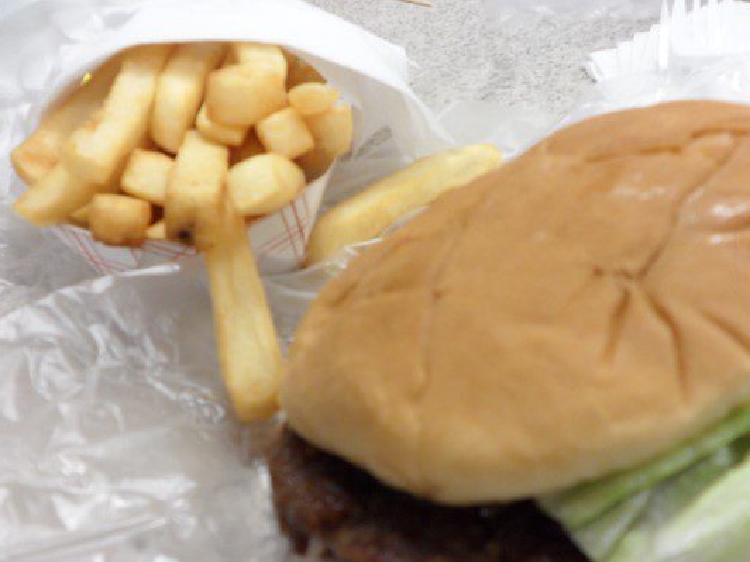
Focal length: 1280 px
[request] Given the hamburger @ (599,381) and the french fry @ (243,321), return the one closer to the camera.
[a] the hamburger
[b] the french fry
[reply] a
[request] How wide do my fingers need to spread to hold the french fry @ (243,321)?
[a] 1.3 centimeters
[b] 2.4 centimeters
[c] 7.3 centimeters
[d] 4.1 centimeters
[reply] a
[request] Tell me how far it is between the green lettuce @ (733,511) and the hamburger @ (599,381).
[a] 3.5 centimeters
[b] 1.8 centimeters
[reply] a
